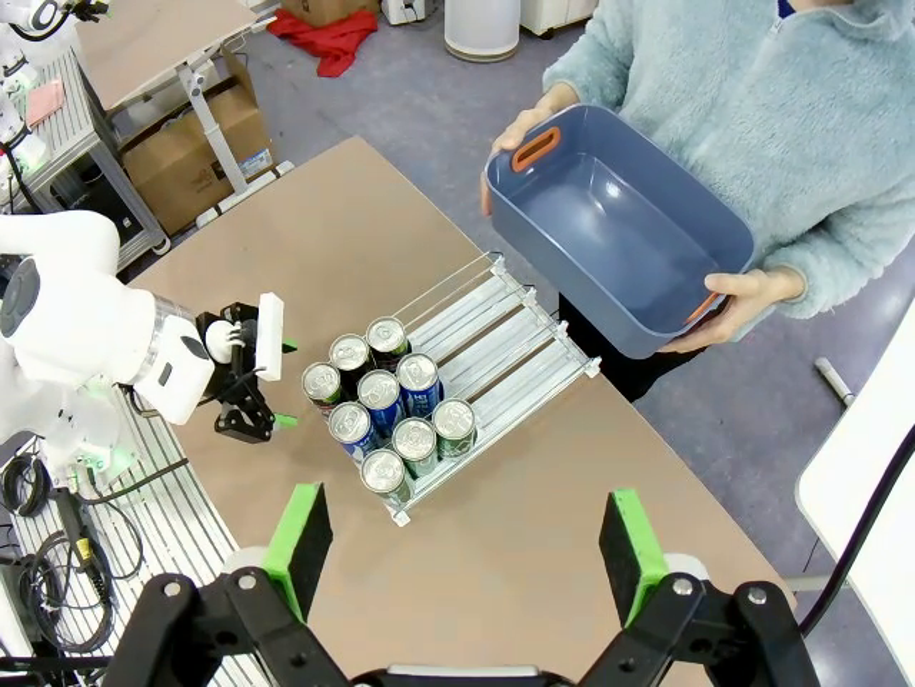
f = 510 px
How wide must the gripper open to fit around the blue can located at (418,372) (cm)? 4.5 cm
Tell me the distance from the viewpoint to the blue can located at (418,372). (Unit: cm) Looks like 63.1 cm.
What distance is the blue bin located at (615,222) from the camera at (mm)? 631 mm from the camera.
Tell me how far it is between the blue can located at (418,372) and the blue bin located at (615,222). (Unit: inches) ~12.6 in
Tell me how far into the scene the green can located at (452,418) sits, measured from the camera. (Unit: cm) I'd estimate 60.6 cm.
